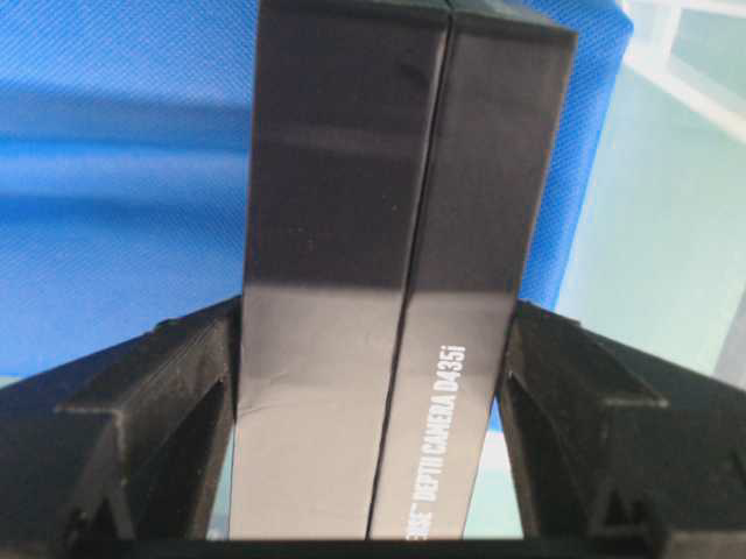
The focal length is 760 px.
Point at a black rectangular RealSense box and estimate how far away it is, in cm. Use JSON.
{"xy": [405, 115], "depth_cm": 12.0}
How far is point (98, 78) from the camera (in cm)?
21.1
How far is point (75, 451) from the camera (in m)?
0.082
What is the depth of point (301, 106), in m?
0.120
